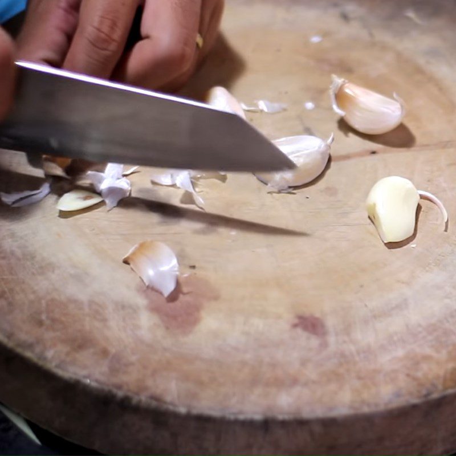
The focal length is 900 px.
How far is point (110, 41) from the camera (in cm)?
36.1
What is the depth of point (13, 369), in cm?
30.2
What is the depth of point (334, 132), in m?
0.379
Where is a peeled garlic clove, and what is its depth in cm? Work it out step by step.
Location: (396, 207)
Opposite edges: (373, 223), (426, 191)
Span in the image = √((426 − 373)² + (223 − 191)²) = 62 px
True span ≈ 2.3 cm
Depth = focal length × true span / span in the image = 900 × 2.3 / 62 = 33.4 cm
